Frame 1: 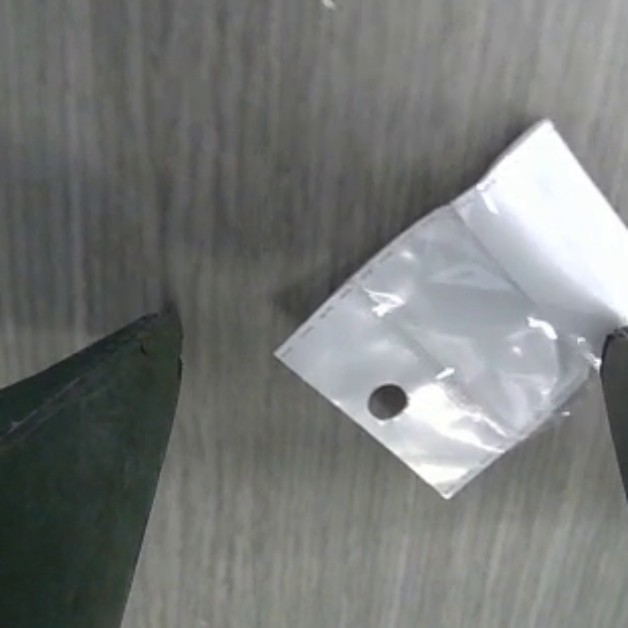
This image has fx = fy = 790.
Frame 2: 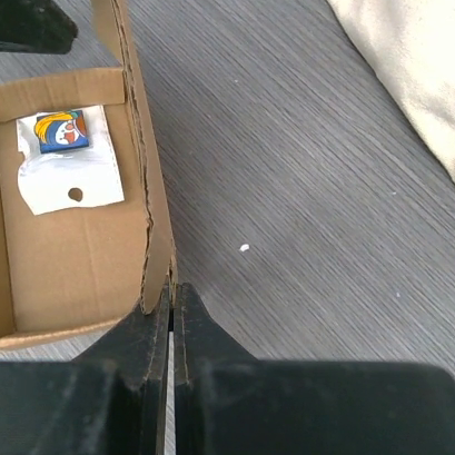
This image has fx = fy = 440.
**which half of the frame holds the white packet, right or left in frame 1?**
right

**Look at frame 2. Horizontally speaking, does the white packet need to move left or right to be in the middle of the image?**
right

